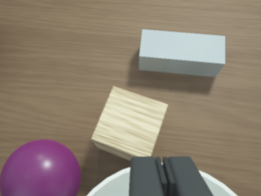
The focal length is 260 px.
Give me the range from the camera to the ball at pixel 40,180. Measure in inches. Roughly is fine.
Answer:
7
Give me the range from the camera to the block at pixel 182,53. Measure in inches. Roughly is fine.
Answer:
10
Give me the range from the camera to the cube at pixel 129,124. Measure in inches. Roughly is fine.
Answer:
9
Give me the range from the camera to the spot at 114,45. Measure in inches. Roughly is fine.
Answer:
12
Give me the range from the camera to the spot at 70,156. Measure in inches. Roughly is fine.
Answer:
8
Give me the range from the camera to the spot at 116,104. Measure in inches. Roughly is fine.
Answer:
9
